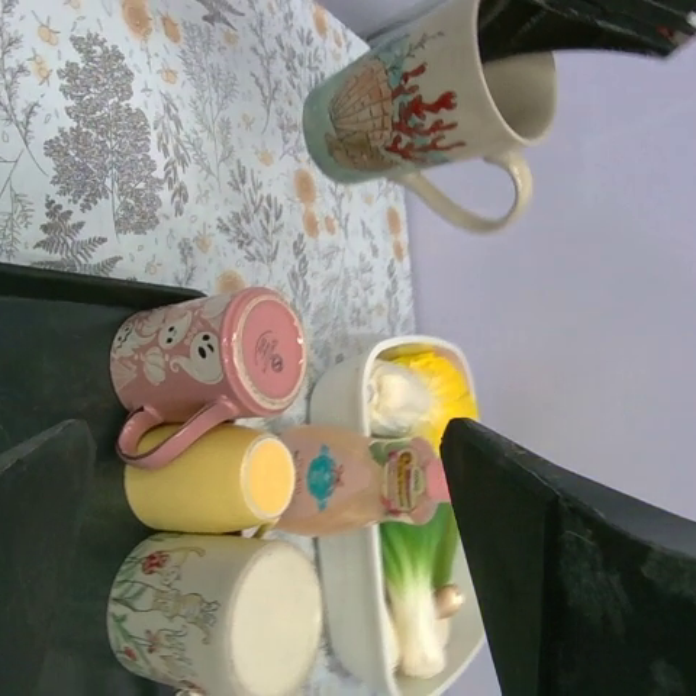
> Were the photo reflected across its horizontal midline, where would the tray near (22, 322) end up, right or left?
left
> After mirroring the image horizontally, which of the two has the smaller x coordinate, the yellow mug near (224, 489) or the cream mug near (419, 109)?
the cream mug
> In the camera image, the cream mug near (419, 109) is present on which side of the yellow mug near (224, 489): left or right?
right
